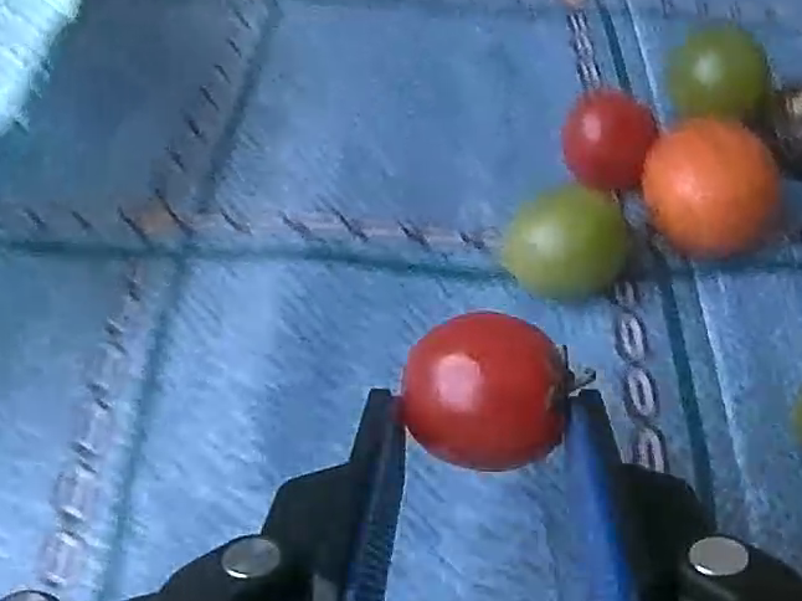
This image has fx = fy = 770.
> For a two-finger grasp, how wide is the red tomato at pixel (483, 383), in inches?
The red tomato at pixel (483, 383): about 1.0 in.
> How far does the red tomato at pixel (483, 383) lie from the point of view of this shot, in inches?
Close to 4.5 in.
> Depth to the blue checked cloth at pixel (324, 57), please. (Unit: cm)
Roughly 25.7 cm from the viewpoint.
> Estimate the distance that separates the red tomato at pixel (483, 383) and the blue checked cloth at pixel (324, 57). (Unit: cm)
They're about 17.2 cm apart.
